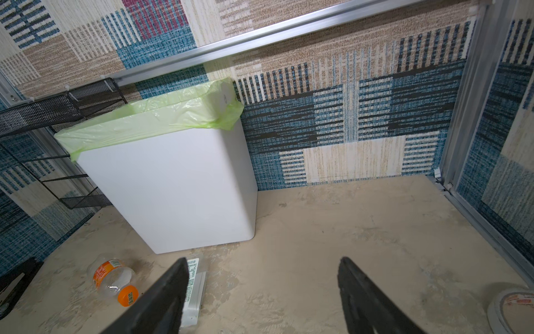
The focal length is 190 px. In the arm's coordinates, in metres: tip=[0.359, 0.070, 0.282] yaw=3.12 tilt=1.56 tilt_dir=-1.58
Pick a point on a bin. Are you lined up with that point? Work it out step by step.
Bin: pixel (162, 152)
Going straight down, the gripper lands: below the picture
Error right in the picture ≈ -0.177 m
Error up in the picture ≈ 0.236 m
Picture right, in the arm's axes = (cos(yaw), sin(yaw)) = (cos(3.12), sin(3.12)) = (-1.000, 0.022)
Picture up, in the arm's axes = (-sin(yaw), cos(yaw)) = (-0.022, -1.000)
Move = error right · picture right + error up · picture up = -0.177 · (-1.000, 0.022) + 0.236 · (-0.022, -1.000) = (0.172, -0.240) m
New position = tip + move = (0.359, 0.070) + (0.172, -0.240) = (0.531, -0.170) m
Distance to move = √(0.172² + (-0.240)²) = 0.295 m
Lined up (within 0.02 m)? 0.295 ≥ 0.02, so no
